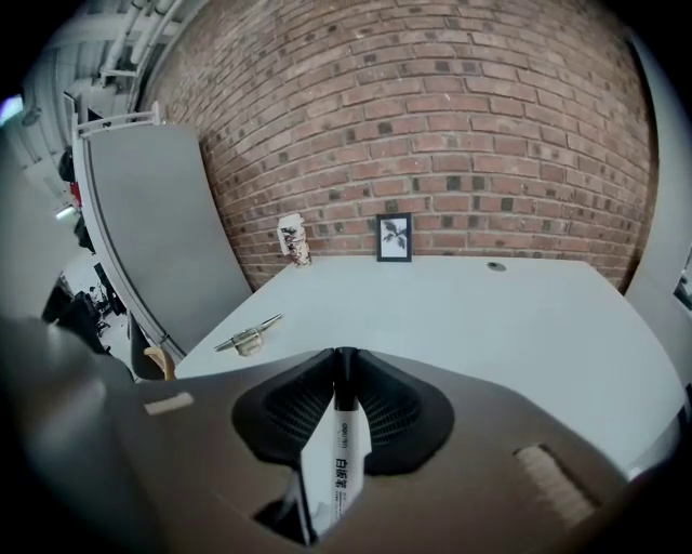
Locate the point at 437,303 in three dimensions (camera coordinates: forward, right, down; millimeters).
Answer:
(322, 202, 65)

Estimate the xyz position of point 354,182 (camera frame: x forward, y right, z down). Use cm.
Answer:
(47.2, 3.1, -28.5)

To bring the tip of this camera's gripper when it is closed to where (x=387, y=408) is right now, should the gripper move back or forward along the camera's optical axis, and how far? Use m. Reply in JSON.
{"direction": "back", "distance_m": 0.035}

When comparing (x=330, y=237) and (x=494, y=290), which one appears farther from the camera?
(x=330, y=237)

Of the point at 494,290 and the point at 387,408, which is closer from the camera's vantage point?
the point at 387,408

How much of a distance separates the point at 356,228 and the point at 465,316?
41.7 cm

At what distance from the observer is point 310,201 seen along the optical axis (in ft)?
1.81

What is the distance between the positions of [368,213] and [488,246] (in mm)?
410

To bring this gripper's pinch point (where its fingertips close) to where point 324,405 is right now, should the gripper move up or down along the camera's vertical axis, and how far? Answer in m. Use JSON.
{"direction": "down", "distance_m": 0.040}

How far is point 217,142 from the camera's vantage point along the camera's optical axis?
0.51 m

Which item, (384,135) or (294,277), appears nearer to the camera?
(384,135)

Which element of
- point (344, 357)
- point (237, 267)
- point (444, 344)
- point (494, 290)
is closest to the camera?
point (344, 357)

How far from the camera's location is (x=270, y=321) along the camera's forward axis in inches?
13.99

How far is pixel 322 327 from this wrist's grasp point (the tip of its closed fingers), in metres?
0.23

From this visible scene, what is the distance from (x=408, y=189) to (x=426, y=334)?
0.40m

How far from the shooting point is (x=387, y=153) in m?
0.40

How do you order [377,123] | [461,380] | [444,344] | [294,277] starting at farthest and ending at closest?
[294,277], [377,123], [444,344], [461,380]

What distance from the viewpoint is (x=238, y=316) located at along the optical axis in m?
0.40

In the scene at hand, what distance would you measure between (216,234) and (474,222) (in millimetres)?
1033

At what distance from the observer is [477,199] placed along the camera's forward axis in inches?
14.66

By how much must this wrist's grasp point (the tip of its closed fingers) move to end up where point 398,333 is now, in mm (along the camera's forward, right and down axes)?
(173, 106, 58)

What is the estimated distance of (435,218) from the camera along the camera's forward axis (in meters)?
0.45

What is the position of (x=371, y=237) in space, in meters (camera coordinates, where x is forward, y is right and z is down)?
(0.551, 0.094, -0.124)

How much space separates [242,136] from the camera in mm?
478

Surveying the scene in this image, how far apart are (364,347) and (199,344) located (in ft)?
1.35

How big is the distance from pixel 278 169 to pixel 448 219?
60.4 cm

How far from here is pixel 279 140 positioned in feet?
1.50
